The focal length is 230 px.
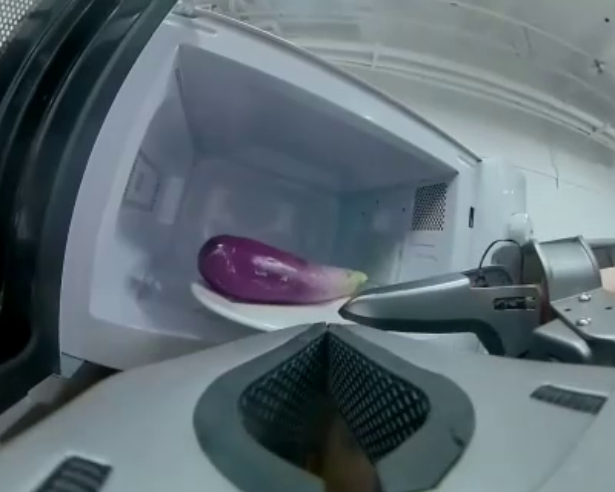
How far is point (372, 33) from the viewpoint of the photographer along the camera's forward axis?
176.0cm

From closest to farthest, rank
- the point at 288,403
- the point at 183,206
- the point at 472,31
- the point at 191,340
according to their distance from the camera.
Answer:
the point at 288,403 → the point at 191,340 → the point at 183,206 → the point at 472,31

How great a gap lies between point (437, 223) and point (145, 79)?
0.280 meters

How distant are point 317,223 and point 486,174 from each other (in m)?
0.288

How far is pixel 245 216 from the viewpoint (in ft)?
1.268

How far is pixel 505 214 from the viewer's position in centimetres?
19.9

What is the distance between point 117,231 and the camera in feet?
0.553

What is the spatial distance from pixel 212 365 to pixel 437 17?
302.8 centimetres

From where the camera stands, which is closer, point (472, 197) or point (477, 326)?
point (477, 326)

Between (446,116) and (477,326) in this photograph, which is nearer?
(477,326)

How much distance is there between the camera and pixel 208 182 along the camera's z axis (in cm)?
35.6

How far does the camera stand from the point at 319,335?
10.1 centimetres

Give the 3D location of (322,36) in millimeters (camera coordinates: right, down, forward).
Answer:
(108, -2286, 1920)

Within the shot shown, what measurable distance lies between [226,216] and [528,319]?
38.6cm

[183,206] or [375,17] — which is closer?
[183,206]

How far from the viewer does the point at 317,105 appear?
0.503 feet

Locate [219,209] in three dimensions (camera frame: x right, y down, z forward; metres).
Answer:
(-0.145, -0.056, 0.369)

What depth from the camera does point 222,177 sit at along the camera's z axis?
36.2 cm

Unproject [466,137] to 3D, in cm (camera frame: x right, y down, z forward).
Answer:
(169.4, -111.5, 195.2)

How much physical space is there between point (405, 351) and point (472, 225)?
0.209 meters

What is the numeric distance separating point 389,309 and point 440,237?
0.144 meters

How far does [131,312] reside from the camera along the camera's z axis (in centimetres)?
13.3

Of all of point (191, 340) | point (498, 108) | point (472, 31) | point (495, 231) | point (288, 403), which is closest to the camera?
point (288, 403)
